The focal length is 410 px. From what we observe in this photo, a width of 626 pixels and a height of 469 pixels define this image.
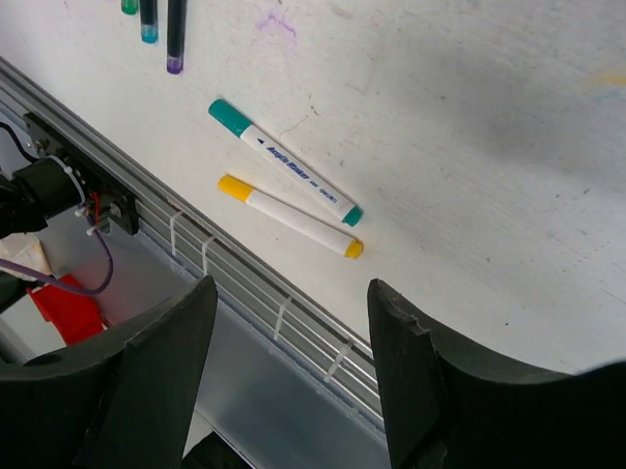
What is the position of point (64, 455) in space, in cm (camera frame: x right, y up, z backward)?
(-3.8, -3.4, -6.1)

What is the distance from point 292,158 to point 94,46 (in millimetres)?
210

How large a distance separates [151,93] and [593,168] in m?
0.295

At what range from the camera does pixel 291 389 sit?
1.519 feet

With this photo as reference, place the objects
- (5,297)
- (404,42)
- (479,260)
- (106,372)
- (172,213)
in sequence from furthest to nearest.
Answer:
(5,297) → (172,213) → (479,260) → (404,42) → (106,372)

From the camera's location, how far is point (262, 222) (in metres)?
0.318

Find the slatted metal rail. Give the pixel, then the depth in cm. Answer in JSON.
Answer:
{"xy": [235, 271], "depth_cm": 39.8}

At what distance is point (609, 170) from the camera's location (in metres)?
0.158

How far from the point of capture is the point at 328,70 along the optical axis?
211mm

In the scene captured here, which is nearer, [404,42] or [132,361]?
[132,361]

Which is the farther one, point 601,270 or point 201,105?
point 201,105

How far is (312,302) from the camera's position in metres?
0.338

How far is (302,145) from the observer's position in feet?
0.818

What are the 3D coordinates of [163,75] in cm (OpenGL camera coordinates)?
(-10.9, 11.6, -29.4)

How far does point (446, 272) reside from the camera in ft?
0.768

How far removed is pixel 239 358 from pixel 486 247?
382 mm

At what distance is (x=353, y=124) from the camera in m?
0.218

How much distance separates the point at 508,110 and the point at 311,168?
12.0cm
